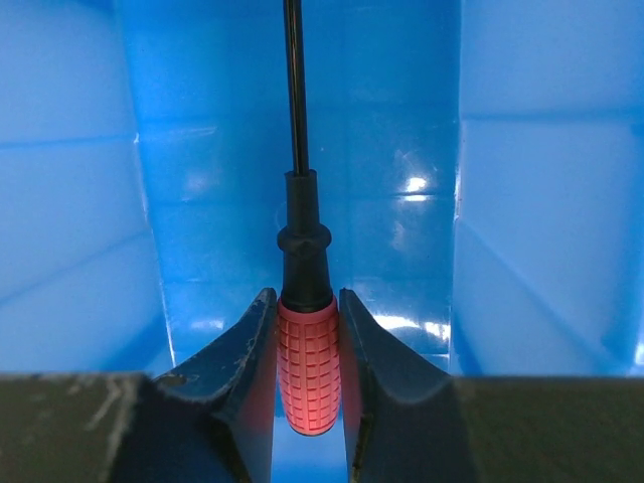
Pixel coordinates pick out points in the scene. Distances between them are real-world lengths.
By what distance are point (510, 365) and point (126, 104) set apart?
161 millimetres

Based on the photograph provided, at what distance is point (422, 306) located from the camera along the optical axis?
184mm

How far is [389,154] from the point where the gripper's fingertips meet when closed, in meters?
0.064

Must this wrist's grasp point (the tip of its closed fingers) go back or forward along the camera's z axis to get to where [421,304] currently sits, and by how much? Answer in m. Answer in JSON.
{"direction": "forward", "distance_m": 0.034}

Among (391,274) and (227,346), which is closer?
(227,346)

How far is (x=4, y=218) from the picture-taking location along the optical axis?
0.109 metres

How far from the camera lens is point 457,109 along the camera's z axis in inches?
6.36

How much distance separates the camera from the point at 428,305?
0.601ft

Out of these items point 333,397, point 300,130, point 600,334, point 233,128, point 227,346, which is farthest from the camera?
point 233,128

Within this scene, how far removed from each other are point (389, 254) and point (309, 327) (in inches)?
2.27

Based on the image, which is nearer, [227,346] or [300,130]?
[227,346]

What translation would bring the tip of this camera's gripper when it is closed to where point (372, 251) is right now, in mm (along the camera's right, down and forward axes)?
(25, -15, 30)

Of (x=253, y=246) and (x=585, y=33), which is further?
(x=253, y=246)

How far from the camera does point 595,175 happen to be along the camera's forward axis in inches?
2.88

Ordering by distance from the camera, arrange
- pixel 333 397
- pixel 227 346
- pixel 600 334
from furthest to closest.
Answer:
pixel 333 397 > pixel 227 346 > pixel 600 334

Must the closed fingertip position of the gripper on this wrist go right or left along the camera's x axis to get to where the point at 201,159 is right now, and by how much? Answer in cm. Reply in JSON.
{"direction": "left", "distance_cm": 4.5}

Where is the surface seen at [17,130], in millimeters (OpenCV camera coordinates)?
(-81, -30, 114)

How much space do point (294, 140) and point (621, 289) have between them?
3.49 inches

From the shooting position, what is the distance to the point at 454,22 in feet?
0.508

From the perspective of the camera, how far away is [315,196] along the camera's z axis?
0.131m

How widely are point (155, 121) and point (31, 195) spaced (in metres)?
0.066

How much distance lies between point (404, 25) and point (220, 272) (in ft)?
0.396

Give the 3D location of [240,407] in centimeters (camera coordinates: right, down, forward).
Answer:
(-1.3, 2.5, 6.6)

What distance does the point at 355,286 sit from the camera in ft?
0.604

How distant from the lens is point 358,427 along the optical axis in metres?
0.082

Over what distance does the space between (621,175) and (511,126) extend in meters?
0.053

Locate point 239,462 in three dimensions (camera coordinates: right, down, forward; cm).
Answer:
(-1.3, 3.4, 6.6)
